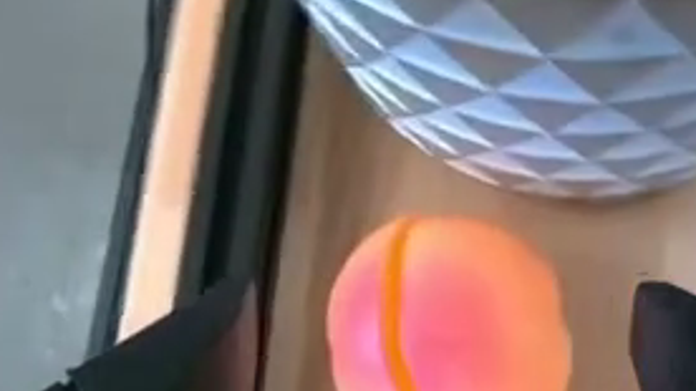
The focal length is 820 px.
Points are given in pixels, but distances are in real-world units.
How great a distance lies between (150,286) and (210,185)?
3.1 centimetres

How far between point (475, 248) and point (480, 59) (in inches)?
2.42

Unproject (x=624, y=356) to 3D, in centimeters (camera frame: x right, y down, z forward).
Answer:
(6.6, 3.9, 19.4)

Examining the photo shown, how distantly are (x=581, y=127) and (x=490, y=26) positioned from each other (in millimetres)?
38

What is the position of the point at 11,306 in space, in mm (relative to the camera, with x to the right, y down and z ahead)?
(-473, 155, 1165)

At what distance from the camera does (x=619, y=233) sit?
0.20 m

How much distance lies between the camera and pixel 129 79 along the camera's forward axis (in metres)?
1.21

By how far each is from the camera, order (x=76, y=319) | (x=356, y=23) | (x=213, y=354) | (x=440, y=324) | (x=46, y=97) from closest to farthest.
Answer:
(x=213, y=354) < (x=356, y=23) < (x=440, y=324) < (x=76, y=319) < (x=46, y=97)

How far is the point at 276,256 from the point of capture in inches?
8.61

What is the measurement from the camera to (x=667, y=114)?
129 millimetres

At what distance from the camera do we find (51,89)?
123.9cm

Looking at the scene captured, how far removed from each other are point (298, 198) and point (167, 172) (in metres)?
0.04

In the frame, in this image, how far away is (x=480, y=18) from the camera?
10.3 centimetres

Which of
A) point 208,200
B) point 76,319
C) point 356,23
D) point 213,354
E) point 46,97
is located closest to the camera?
point 213,354

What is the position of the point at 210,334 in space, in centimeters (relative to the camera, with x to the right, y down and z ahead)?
(-1.4, 1.5, 8.7)

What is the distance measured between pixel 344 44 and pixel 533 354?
0.07 meters

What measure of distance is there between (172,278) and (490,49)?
124mm

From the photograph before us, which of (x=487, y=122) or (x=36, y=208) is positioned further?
(x=36, y=208)

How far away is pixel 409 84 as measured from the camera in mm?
145

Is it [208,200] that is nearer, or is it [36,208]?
[208,200]

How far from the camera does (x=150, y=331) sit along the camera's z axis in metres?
0.09

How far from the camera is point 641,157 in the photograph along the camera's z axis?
6.10 inches

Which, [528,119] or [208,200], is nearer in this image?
[528,119]
